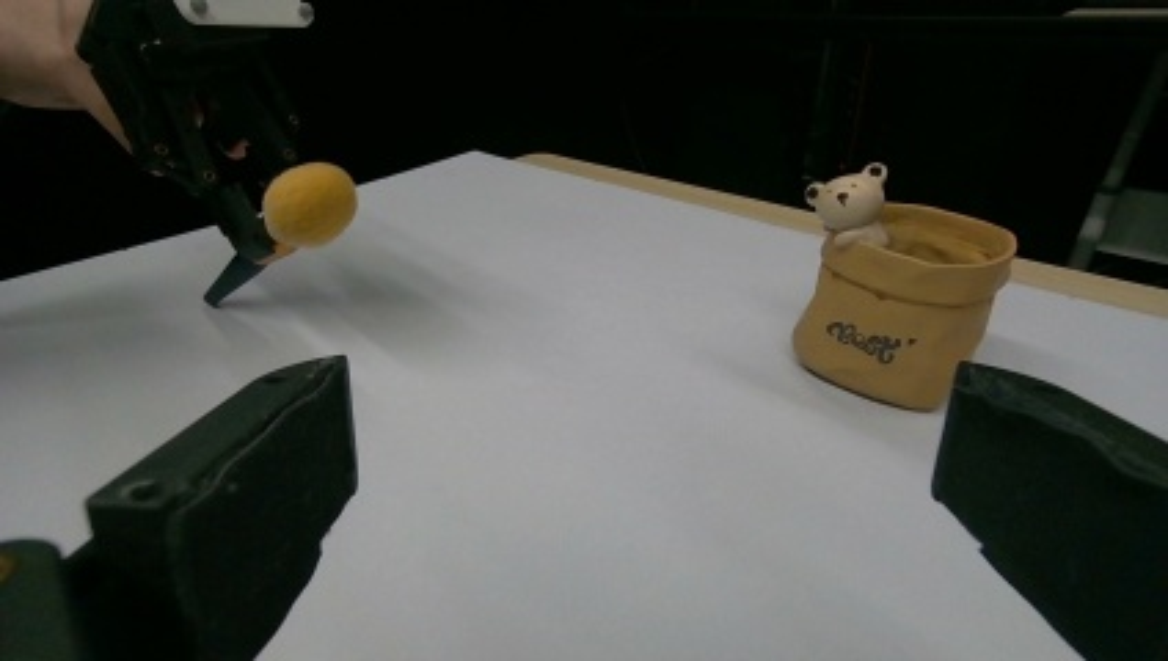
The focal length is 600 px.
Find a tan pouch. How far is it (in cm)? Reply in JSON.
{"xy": [893, 320], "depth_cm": 26.2}
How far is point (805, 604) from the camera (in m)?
0.200
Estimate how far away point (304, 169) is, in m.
0.290
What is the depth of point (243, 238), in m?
0.315
